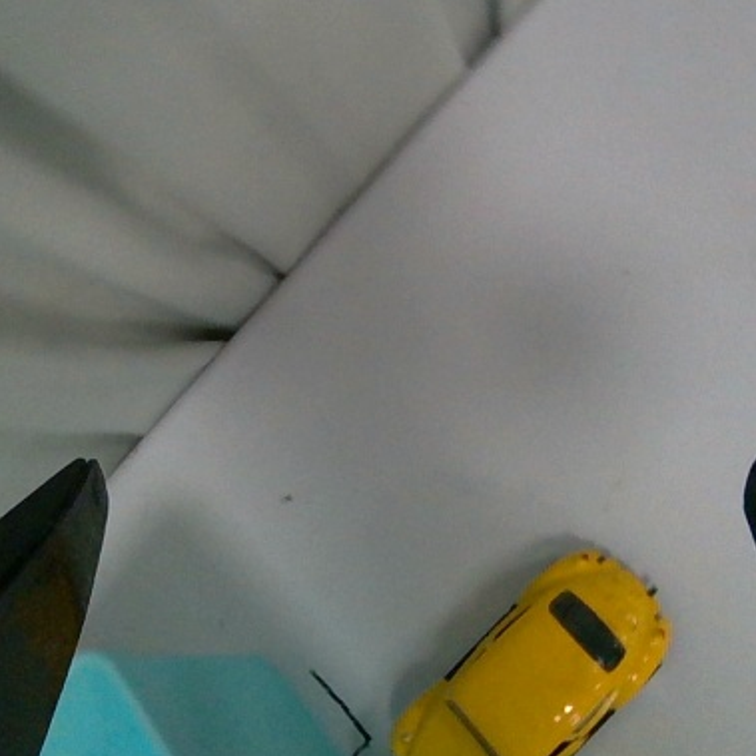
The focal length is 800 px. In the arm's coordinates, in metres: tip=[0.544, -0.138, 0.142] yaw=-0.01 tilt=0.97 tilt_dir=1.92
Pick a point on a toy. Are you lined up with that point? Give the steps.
Toy: pixel (543, 671)
Spot straight below the gripper: (622, 550)
Error right in the image ~ -0.023 m
Error up in the image ~ -0.038 m
Image right, in the arm's axes = (cos(yaw), sin(yaw)) = (cos(-0.01), sin(-0.01)) = (1.000, -0.010)
Image up, in the arm's axes = (-sin(yaw), cos(yaw)) = (0.010, 1.000)
Move = error right * image right + error up * image up = -0.023 * (1.000, -0.010) + (-0.038) * (0.010, 1.000) = (-0.023, -0.038) m
Target = tip + move = (0.544, -0.138) + (-0.023, -0.038) = (0.521, -0.176) m
Length of the move = sqrt((-0.023)**2 + (-0.038)**2) = 0.044 m
Lined up (within 0.02 m)? 0.044 >= 0.02, so no
